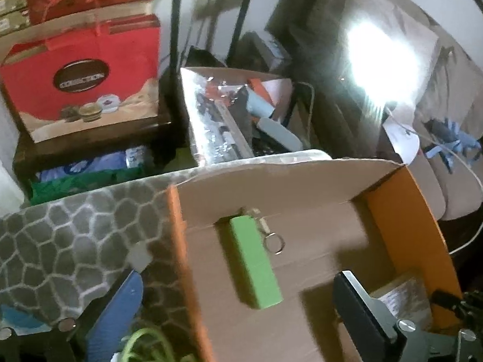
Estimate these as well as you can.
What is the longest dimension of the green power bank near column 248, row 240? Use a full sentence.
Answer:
In real life, the green power bank near column 248, row 240 is about 9.8 centimetres long.
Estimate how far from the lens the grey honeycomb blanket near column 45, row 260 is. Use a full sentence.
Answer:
Looking through the camera, the grey honeycomb blanket near column 45, row 260 is about 20.8 centimetres away.
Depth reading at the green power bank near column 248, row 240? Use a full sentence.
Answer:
The depth of the green power bank near column 248, row 240 is 25.2 centimetres.
